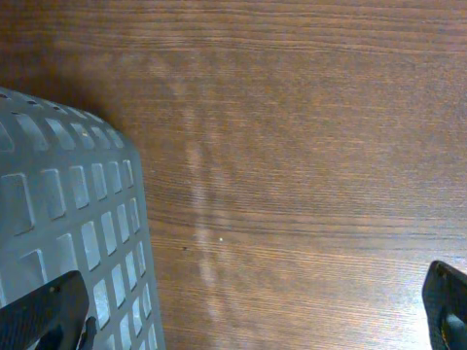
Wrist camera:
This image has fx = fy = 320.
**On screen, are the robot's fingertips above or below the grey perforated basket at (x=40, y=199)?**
Below.

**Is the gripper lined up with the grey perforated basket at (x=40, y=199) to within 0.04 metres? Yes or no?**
No.

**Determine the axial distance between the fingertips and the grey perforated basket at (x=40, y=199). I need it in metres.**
~0.060 metres.

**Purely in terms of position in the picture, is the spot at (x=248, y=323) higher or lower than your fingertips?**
Lower.

